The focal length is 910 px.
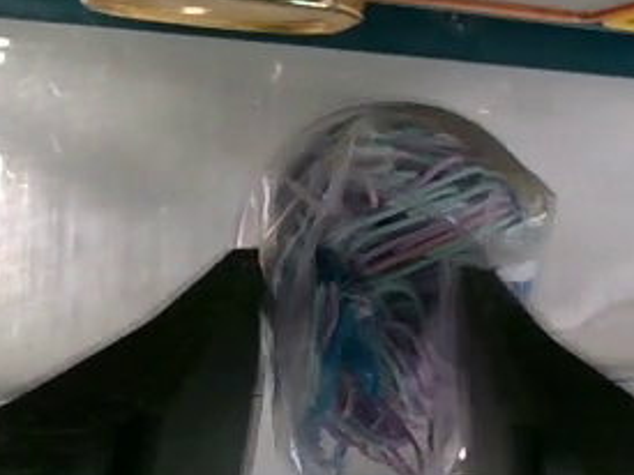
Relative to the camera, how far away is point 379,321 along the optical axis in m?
0.14

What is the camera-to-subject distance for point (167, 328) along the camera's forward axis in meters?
0.11

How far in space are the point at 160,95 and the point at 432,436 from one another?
143 mm

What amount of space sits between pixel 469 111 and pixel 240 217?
3.02 inches

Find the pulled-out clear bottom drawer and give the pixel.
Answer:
[5,240]

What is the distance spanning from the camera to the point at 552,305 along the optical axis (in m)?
0.28

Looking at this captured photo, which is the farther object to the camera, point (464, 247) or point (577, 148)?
point (577, 148)

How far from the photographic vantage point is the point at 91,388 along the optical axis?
0.306ft

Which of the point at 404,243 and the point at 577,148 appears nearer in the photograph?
the point at 404,243

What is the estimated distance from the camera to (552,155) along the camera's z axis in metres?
0.28

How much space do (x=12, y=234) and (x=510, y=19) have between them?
15.6 centimetres

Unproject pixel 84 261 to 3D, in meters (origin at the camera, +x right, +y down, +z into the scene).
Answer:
(-0.061, 0.006, 0.248)

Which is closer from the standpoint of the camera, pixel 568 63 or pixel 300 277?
pixel 300 277

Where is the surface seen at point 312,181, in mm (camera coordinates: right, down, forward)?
(0, -9, 146)

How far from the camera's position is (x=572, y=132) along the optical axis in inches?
11.15

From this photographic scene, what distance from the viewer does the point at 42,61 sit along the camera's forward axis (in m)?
0.24

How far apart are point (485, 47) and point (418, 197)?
145 millimetres

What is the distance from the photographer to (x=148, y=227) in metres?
0.25
